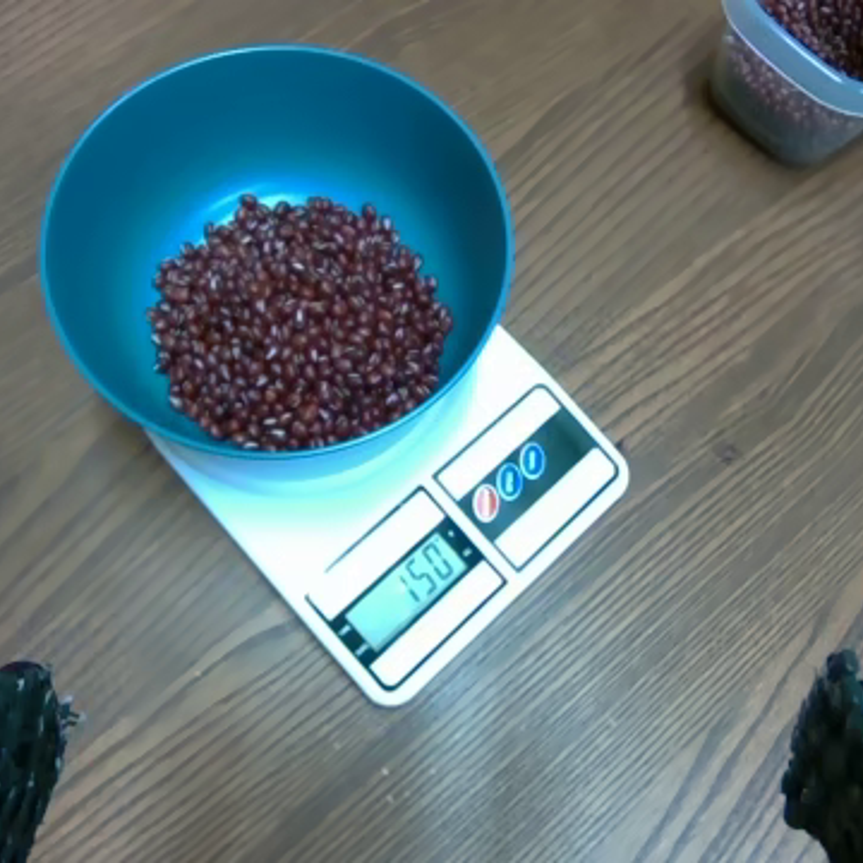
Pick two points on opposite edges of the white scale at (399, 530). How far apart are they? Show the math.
Real size ≈ 15.0 cm
Edges: (269, 579), (526, 356)
Size in the image = √((526 − 269)² + (579 − 356)²) = 340 px
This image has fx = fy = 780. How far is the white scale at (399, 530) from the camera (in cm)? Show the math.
Depth = focal length × real size / size in the image = 780 × 15.0 / 340 = 34.4 cm
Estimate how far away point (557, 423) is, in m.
0.352
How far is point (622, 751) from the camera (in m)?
0.328
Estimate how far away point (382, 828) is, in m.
0.312
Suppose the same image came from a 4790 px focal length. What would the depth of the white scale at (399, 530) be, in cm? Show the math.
Depth = focal length × real size / size in the image = 4790 × 15.0 / 340 = 211.3 cm
